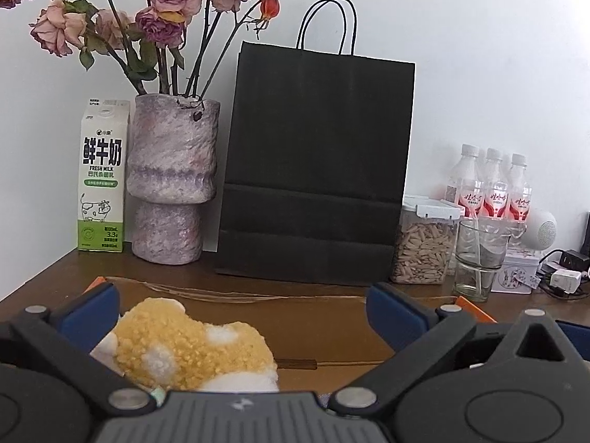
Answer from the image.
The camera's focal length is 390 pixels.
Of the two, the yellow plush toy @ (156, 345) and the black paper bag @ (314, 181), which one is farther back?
the black paper bag
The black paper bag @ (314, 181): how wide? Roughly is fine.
approx. 10 inches
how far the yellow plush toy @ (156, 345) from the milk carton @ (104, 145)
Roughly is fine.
approx. 16 inches
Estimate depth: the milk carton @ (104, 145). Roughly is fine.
approx. 21 inches
